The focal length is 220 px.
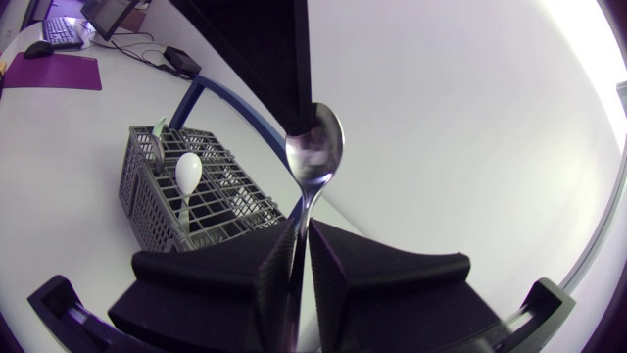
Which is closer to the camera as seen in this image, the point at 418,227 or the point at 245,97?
the point at 418,227

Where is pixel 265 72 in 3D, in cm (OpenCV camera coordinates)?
(-1.5, -3.4, 7.6)

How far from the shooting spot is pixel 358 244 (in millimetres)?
63

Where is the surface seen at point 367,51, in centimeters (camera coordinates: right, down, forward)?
(21.1, -37.9, 65.2)

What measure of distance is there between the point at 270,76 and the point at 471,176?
28.54 inches

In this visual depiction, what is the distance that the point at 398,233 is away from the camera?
26.24 inches

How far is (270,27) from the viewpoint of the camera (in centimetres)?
6.9

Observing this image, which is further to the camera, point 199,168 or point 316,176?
point 199,168

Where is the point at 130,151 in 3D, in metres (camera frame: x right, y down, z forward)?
(-0.211, -0.017, 0.210)

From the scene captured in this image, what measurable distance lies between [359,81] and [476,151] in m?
0.447

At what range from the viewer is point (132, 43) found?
2.399 feet

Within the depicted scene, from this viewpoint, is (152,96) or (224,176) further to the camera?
(152,96)

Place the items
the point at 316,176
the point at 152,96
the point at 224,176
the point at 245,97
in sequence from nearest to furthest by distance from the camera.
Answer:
the point at 316,176, the point at 224,176, the point at 152,96, the point at 245,97

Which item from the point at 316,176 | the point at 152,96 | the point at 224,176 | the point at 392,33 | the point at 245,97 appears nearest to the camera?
the point at 316,176

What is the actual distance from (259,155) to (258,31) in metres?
0.637

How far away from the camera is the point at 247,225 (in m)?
0.223

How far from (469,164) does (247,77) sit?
72.2 centimetres

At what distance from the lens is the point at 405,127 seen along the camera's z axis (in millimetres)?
634

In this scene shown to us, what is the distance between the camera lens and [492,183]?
52.6cm

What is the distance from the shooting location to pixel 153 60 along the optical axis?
29.36 inches

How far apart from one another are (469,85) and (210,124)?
0.835m

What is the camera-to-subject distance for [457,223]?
584 millimetres

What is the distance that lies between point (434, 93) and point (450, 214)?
0.386 m
